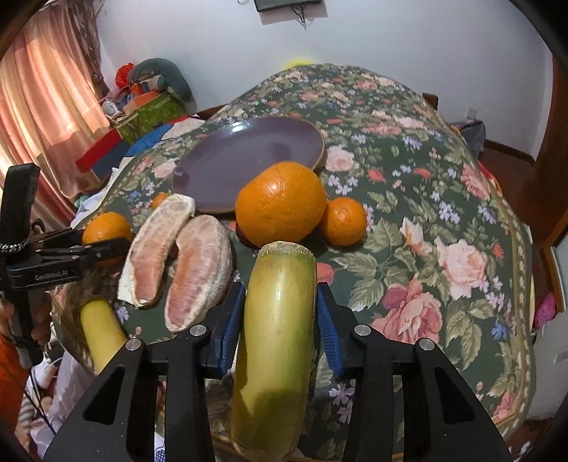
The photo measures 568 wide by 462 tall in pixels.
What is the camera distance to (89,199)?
60.4 cm

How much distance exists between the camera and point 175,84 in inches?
48.65

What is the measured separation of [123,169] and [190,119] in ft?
2.22

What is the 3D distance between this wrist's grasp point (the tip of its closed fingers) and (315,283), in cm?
2.9

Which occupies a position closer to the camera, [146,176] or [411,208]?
[411,208]

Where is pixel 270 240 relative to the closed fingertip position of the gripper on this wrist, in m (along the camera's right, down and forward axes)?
(-0.006, -0.034, 0.013)

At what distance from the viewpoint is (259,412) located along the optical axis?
71 millimetres

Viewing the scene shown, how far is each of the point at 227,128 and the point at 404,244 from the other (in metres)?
0.29

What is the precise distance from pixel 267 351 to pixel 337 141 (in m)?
0.25

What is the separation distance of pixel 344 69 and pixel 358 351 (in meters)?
0.70

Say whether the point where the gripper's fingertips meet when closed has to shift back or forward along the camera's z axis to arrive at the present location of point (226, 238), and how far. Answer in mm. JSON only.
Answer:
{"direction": "forward", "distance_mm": 38}

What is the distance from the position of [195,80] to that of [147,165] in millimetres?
1518

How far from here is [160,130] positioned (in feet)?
3.08

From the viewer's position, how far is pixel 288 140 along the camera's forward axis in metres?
0.27

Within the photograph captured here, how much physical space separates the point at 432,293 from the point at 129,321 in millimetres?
244

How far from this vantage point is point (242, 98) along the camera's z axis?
1.956 feet

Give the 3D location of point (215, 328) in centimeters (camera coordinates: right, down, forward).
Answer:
(-2.4, 3.7, 7.9)

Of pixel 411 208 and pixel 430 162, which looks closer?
pixel 411 208

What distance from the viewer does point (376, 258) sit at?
150 mm

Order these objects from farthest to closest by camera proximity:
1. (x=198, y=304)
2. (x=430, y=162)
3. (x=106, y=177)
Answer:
(x=106, y=177) → (x=430, y=162) → (x=198, y=304)

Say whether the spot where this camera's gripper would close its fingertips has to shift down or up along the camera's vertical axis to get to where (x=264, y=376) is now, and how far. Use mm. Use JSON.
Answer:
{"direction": "down", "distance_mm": 23}

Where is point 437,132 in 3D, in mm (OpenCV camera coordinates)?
(270, -175, 267)

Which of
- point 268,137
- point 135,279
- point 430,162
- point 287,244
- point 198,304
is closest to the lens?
point 287,244

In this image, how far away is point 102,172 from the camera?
0.83 m

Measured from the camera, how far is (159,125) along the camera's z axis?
1029mm

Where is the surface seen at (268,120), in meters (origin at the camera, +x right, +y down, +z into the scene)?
(-0.013, -0.172, 0.298)

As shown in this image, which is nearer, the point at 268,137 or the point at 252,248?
the point at 252,248
